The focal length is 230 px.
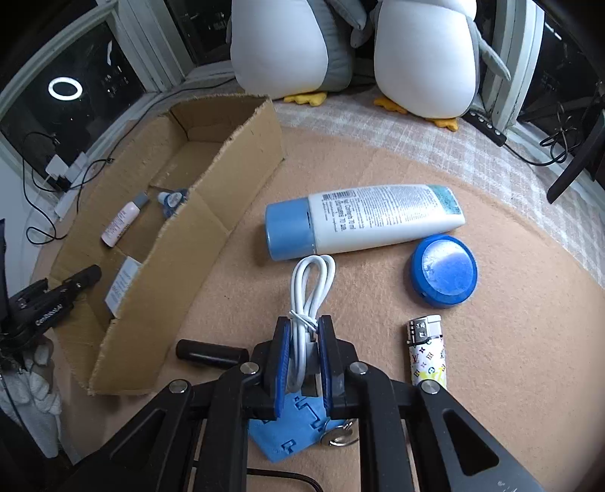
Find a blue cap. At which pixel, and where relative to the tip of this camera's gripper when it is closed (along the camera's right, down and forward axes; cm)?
(290, 229), offset (-0.9, -5.6, 1.4)

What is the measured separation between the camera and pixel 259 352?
0.089 m

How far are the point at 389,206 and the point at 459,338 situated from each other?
101 millimetres

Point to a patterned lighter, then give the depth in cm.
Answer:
[427,352], 11.7 cm

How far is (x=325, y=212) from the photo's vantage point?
14.2cm

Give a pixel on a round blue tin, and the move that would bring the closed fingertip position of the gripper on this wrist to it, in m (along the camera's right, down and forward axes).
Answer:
[444,271], offset (0.090, -0.031, 0.001)

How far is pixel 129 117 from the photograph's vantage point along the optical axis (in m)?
0.388

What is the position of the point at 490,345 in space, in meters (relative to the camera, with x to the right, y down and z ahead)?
(0.130, 0.058, 0.116)

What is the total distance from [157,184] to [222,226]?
5.53 inches

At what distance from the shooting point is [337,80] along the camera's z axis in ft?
0.730

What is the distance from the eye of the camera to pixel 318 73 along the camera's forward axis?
21.1 cm

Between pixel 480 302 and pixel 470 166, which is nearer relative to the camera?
pixel 480 302

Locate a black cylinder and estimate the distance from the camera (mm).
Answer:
(212, 354), 134 mm

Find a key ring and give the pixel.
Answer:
(291, 428)

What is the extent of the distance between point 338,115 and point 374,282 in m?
0.202

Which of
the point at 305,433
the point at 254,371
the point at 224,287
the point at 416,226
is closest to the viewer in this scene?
the point at 254,371

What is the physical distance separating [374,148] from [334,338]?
0.602 feet

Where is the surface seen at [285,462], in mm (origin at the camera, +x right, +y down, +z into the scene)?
(-12, 131, 111)

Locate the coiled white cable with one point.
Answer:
[310,284]

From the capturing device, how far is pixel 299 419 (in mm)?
117

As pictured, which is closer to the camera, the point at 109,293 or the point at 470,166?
the point at 109,293

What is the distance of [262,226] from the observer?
0.181 m

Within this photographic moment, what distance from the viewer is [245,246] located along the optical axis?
0.579ft
